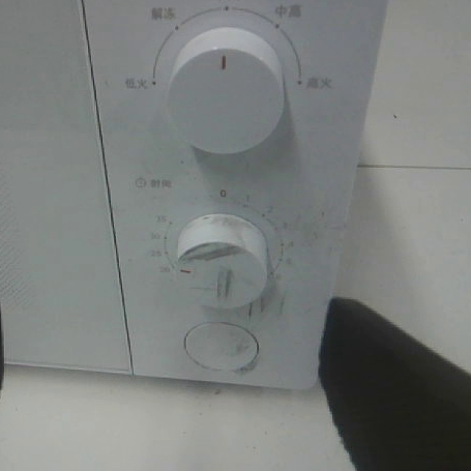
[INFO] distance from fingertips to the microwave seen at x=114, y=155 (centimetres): 9.2
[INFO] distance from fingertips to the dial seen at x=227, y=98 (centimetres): 7.7
